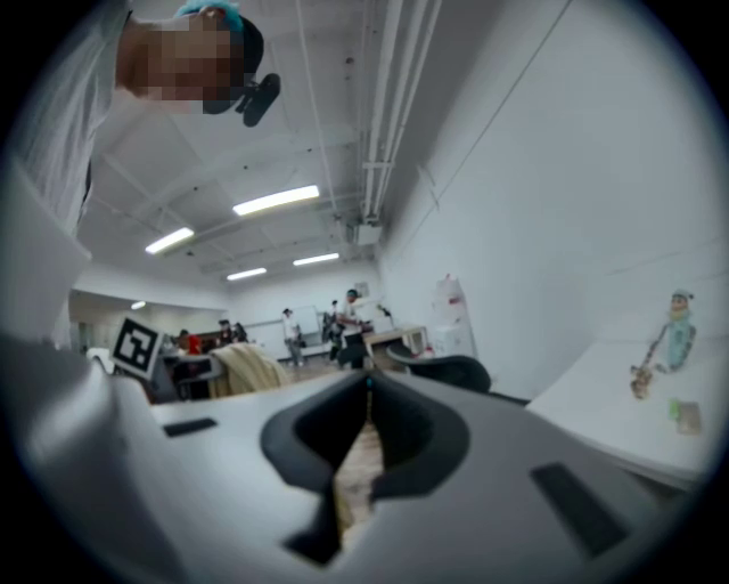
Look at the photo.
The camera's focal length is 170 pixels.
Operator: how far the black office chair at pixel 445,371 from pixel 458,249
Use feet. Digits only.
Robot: 4.7
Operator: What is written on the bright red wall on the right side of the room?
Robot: The wall on the right is white, not red, and no writing can be made out on it.
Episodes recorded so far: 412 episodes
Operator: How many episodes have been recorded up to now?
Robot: So far, 412 episodes have been recorded.
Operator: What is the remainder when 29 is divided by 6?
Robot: The remainder is 5.
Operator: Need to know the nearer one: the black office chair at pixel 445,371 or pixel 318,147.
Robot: black office chair at pixel 445,371
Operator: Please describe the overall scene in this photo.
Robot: This is a fisheye view of a large white room with long ceiling lights and exposed pipes, seen past a dark gripper. Several people are standing or gathered toward the back near tables and chairs, and someone with a blurred face leans in at the upper left. On the right, a figurine and a few small items rest on a white table.
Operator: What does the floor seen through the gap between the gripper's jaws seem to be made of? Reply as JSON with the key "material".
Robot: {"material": "wood or wood-look planks"}
